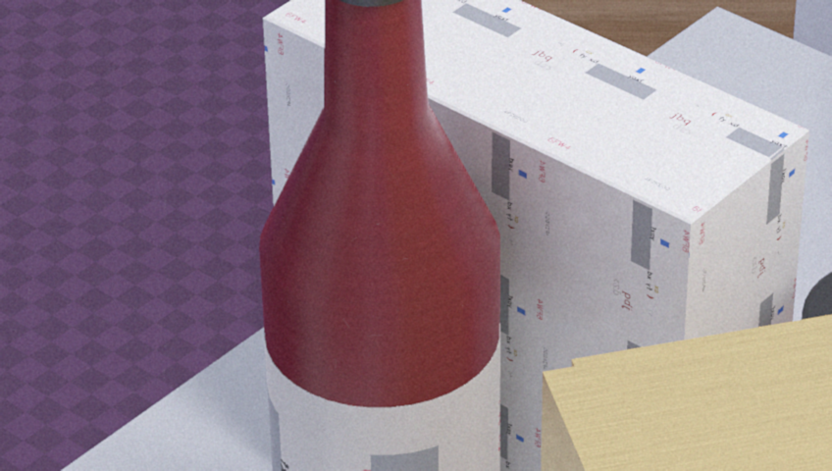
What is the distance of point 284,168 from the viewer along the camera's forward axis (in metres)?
1.00

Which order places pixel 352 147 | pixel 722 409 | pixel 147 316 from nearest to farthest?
pixel 722 409 < pixel 352 147 < pixel 147 316

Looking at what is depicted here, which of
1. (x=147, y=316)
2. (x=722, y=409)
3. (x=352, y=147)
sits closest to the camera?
(x=722, y=409)

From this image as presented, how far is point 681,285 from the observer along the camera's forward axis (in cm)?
88.6

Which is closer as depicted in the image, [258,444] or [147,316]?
[258,444]

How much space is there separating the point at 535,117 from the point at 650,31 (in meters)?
1.69

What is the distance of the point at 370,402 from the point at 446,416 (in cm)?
2.7

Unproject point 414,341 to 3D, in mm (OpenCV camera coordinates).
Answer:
(0, 33, 880)

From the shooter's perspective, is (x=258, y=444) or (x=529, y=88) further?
(x=258, y=444)

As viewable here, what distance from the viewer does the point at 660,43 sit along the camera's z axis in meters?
2.57

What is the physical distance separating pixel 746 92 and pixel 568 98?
1.245 feet

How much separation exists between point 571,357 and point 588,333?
15 mm

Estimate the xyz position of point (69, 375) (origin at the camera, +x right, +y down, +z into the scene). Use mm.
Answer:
(-311, 125, 2570)

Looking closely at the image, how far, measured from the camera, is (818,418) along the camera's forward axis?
73.9 centimetres

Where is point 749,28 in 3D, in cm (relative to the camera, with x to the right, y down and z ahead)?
(15.4, -9.6, 132.8)

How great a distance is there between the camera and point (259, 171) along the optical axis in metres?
2.81

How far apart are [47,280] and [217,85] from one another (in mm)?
345

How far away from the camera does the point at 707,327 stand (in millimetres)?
907

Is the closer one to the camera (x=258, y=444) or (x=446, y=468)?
(x=446, y=468)

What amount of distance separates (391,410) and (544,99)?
113 mm

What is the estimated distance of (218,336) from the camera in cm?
261.0

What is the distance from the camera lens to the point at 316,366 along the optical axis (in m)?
0.89

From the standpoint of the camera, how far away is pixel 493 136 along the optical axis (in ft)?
2.99
